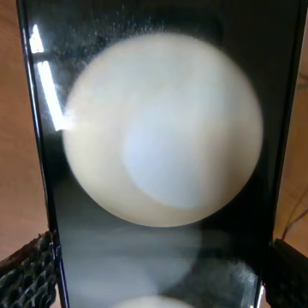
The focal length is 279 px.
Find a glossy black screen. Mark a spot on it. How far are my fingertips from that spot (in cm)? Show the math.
Where the fingertips would meet: at (163, 252), depth: about 9.5 cm
Glossy black screen: at (166, 128), depth: about 8.2 cm
Ahead = object depth - fingertip depth = 8.2 - 9.5 = -1.3 cm
Right of the fingertips: about 0.1 cm
Down from the fingertips: about -4.1 cm
Straight-line distance = sqrt(ahead^2 + right^2 + down^2) = sqrt((-1.3)^2 + 0.1^2 + (-4.1)^2) = 4.3 cm
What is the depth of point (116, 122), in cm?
8.2
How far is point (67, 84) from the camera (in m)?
0.080
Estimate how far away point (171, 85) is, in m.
0.079
